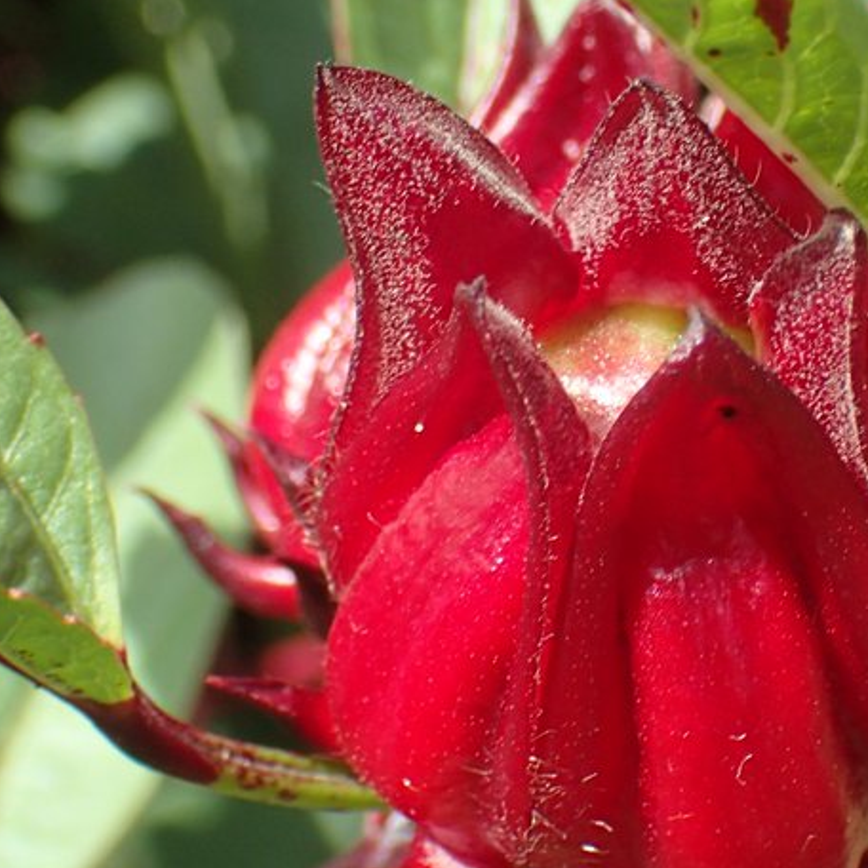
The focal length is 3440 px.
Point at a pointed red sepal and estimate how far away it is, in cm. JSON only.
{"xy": [423, 225], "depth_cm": 15.1}
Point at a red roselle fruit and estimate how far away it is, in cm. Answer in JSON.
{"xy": [631, 522], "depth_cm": 14.9}
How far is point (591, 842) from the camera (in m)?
0.158
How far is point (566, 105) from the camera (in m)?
0.176
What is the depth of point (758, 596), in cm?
15.1
